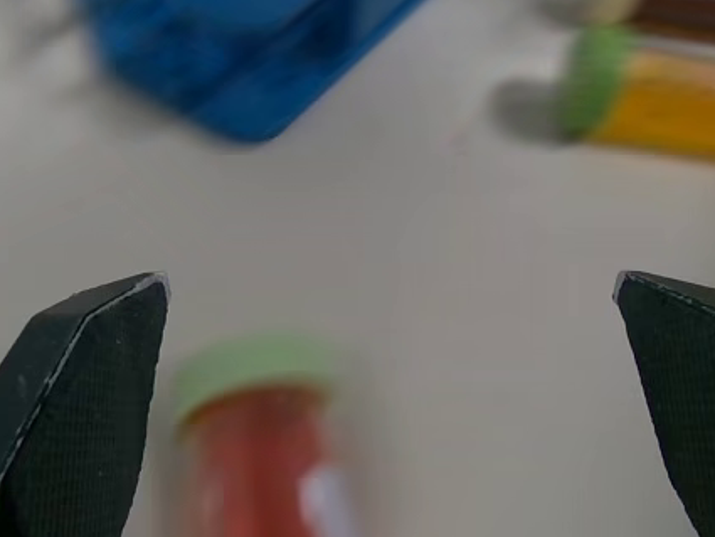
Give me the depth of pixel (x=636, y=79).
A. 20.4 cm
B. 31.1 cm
A
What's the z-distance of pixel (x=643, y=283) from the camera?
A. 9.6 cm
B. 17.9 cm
A
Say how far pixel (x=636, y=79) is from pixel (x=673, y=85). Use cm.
1.2 cm.
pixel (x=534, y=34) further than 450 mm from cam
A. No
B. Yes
A
